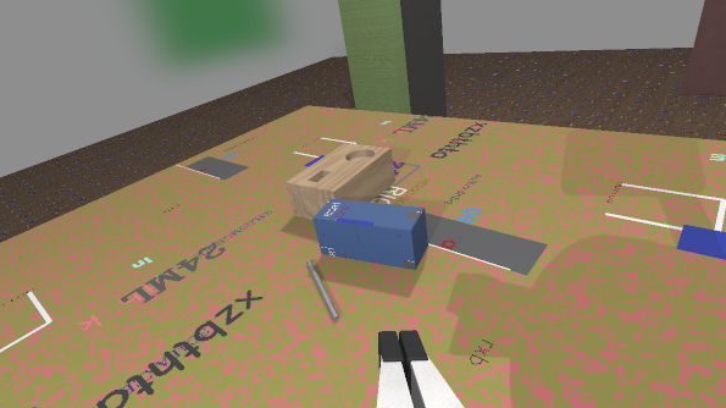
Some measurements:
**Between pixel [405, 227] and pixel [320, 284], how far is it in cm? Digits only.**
7.1

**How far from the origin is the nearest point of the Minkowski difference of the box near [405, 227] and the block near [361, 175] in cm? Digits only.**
1.0

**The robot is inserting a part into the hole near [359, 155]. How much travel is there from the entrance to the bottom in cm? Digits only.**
0.6

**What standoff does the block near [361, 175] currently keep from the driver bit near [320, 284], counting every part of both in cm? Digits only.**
5.0

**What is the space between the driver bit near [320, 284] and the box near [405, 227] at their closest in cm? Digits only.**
1.1

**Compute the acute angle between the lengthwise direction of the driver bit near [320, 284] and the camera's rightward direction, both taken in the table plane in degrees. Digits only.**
68

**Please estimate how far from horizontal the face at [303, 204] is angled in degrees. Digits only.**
90

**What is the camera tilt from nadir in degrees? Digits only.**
61

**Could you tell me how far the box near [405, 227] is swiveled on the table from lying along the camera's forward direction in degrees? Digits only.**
60

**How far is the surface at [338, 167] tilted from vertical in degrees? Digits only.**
90

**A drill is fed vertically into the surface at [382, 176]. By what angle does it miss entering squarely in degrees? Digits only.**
90

